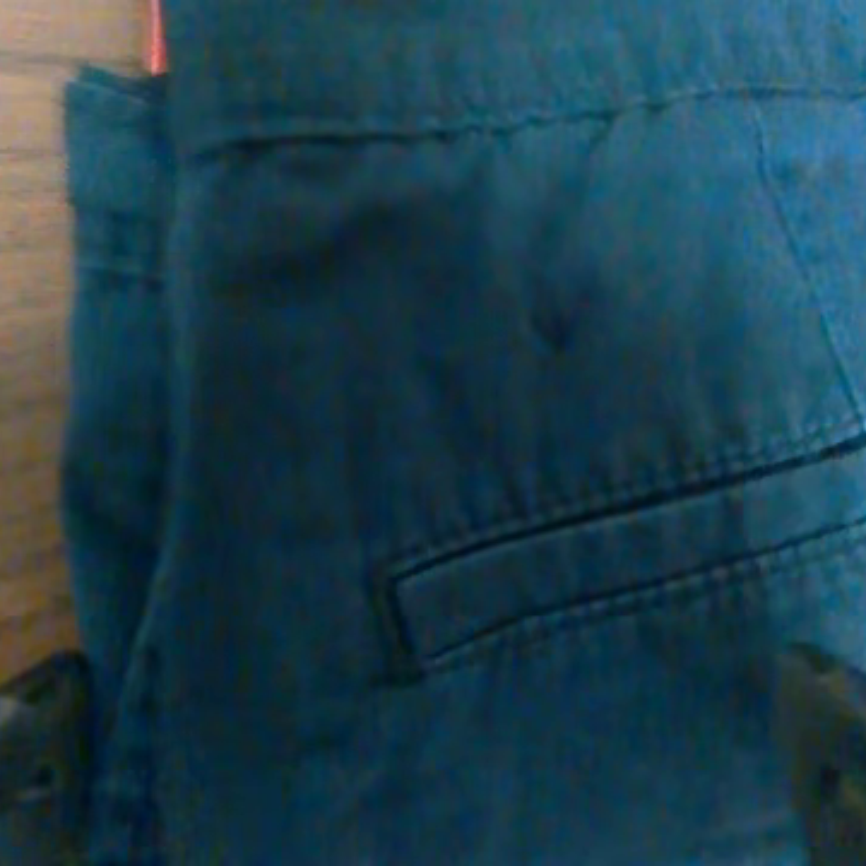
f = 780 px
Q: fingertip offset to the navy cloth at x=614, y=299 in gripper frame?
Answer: Right: 3.2 cm, up: 3.5 cm and forward: 6.3 cm
